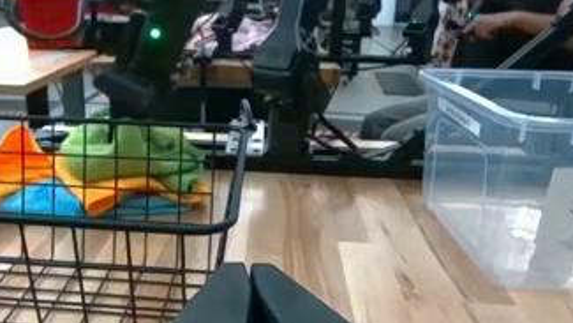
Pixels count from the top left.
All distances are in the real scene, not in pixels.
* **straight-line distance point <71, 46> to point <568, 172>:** 1895mm.
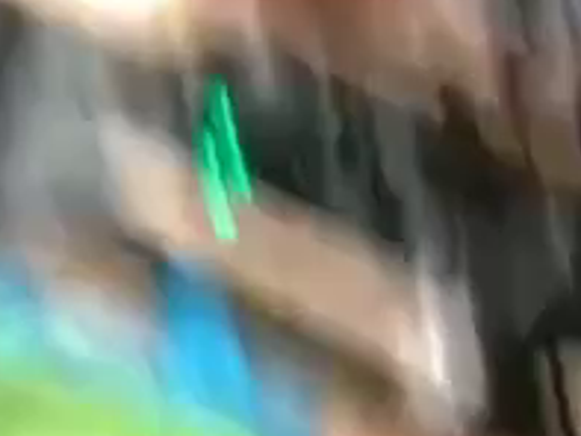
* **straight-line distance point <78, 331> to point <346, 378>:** 209mm.
